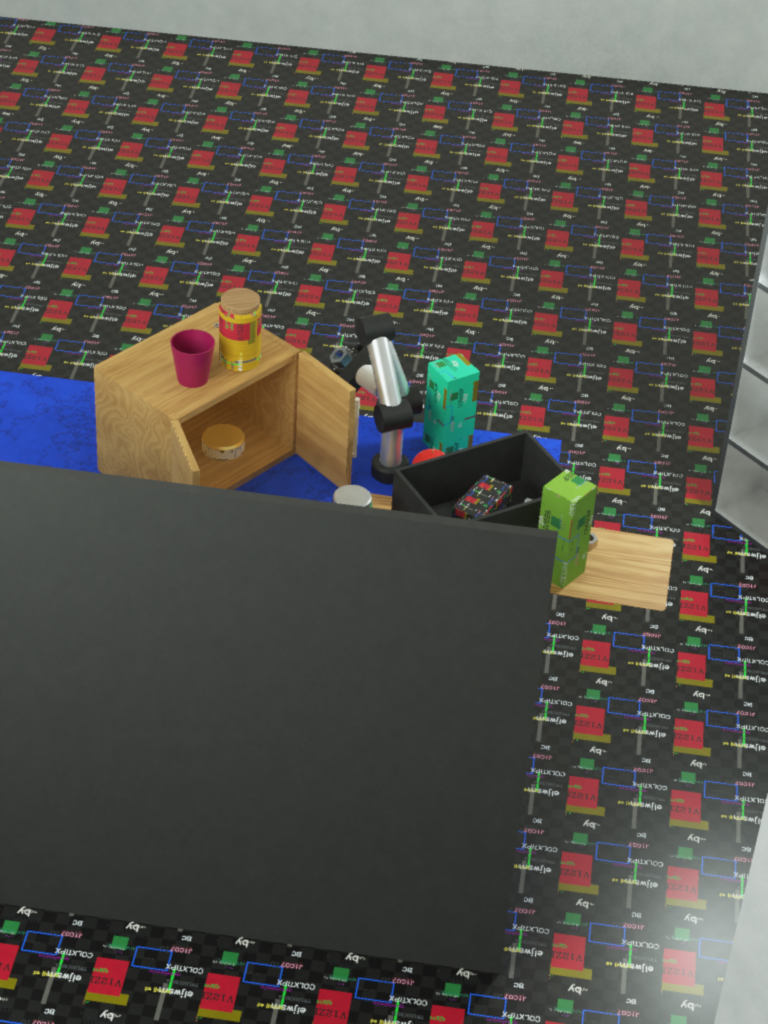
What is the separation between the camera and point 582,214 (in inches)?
253.13

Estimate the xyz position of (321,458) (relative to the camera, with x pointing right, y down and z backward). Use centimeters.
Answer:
(-12.4, -10.6, -436.1)

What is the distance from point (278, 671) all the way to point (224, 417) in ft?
2.710

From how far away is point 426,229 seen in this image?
632.2 centimetres

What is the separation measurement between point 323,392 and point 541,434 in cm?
143.2

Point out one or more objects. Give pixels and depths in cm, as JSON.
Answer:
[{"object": "cup", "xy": [192, 356], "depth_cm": 410.6}, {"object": "nut", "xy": [340, 357], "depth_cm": 456.1}]

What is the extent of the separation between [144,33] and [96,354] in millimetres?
1802

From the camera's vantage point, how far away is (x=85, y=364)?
18.792 feet

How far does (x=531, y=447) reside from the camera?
170.18 inches

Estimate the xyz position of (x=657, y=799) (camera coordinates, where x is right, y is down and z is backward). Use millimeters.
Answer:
(575, 605, -4631)

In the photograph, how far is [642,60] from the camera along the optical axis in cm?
703.8

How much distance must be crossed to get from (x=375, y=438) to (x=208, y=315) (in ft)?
1.402

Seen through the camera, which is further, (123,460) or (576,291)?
(576,291)

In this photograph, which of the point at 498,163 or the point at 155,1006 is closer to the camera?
the point at 155,1006

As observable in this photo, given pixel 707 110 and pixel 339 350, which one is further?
pixel 707 110

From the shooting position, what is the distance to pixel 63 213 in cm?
628.8

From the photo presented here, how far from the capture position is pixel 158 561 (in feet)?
12.156

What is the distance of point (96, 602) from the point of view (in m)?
3.783
